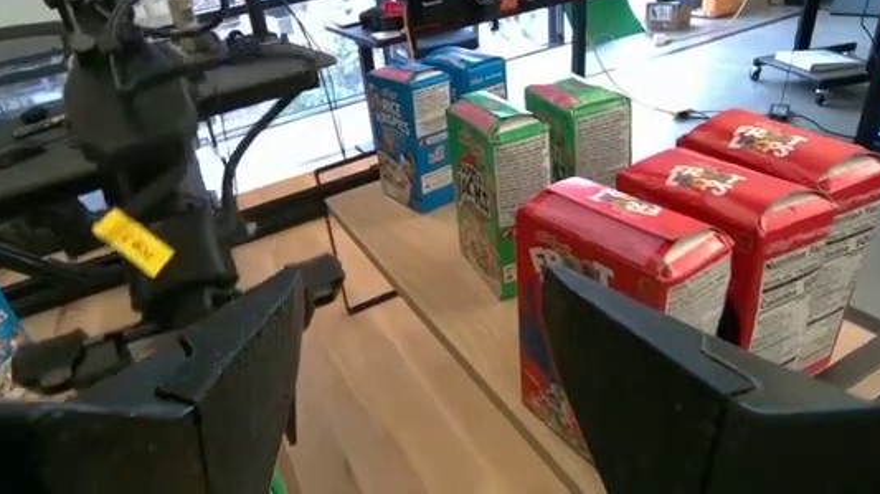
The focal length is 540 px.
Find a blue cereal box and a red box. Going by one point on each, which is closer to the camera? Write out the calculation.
Blue cereal box: at (406, 86), depth: about 44.1 cm
Red box: at (649, 251), depth: about 19.1 cm
Compare the depths: 19.1 < 44.1
Closer to the camera: red box
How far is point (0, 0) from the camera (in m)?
2.71
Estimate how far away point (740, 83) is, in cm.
315.5
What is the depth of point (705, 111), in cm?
287.5
